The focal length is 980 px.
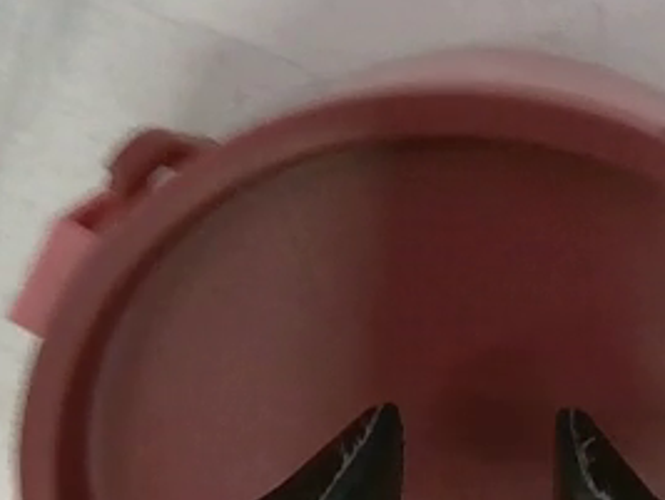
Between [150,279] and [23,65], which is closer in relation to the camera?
[150,279]

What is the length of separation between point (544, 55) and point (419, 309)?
0.234ft

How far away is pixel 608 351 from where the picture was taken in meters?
0.147

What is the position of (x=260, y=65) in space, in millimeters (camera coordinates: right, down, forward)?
(-14, -38, 212)

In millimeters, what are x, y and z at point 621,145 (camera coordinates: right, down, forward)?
(40, -15, 133)

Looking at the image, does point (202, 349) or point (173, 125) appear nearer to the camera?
point (202, 349)

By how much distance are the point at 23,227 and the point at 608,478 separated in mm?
164

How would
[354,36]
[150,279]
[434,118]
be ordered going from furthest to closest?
[354,36] → [150,279] → [434,118]

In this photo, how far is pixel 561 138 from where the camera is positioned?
134 millimetres

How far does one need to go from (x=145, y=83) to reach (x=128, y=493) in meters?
0.089

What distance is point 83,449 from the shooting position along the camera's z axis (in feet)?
0.557

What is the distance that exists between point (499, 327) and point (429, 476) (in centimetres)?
3.0

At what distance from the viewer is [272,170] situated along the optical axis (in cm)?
14.5

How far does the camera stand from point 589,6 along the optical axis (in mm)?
194

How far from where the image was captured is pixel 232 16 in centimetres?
21.1

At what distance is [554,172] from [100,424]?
8.5 centimetres

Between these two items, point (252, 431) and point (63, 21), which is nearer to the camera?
point (252, 431)

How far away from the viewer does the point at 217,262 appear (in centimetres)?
15.6

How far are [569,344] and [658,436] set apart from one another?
22mm

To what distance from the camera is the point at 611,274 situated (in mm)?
143

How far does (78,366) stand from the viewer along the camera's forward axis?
0.531ft

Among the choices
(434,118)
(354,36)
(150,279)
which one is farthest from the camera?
(354,36)

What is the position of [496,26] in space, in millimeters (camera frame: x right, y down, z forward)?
(34, -46, 199)
